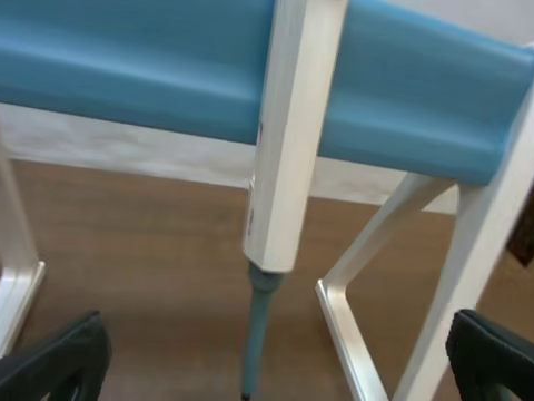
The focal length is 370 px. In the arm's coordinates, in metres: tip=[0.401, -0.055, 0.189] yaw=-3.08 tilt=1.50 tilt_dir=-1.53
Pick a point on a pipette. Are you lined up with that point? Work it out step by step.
Pipette: pixel (286, 133)
Where the gripper would land if it went straight down: below the image
Offset right in the image: about -0.006 m
Offset up in the image: about 0.058 m
Image right, in the arm's axes = (cos(yaw), sin(yaw)) = (cos(-3.08), sin(-3.08)) = (-0.998, -0.062)
Image up, in the arm's axes = (-sin(yaw), cos(yaw)) = (0.062, -0.998)
Move = offset right * image right + offset up * image up = -0.006 * (-0.998, -0.062) + 0.058 * (0.062, -0.998) = (0.010, -0.058) m
Goal = tip + move = (0.401, -0.055) + (0.010, -0.058) = (0.411, -0.113) m
Distance to move = sqrt(0.010^2 + (-0.058)^2) = 0.059 m
Lined up (within 0.02 m)? 0.059 >= 0.02, so no
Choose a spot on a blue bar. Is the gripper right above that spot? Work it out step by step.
Blue bar: pixel (102, 56)
Where the gripper would land if it went straight down: below the image
Offset right in the image: about -0.081 m
Offset up in the image: about 0.082 m
Image right, in the arm's axes = (cos(yaw), sin(yaw)) = (cos(-3.08), sin(-3.08)) = (-0.998, -0.062)
Image up, in the arm's axes = (-sin(yaw), cos(yaw)) = (0.062, -0.998)
Move = offset right * image right + offset up * image up = -0.081 * (-0.998, -0.062) + 0.082 * (0.062, -0.998) = (0.086, -0.077) m
Goal = tip + move = (0.401, -0.055) + (0.086, -0.077) = (0.487, -0.132) m
Distance to move = sqrt(0.086^2 + (-0.077)^2) = 0.115 m
Lined up (within 0.02 m)? 0.115 >= 0.02, so no
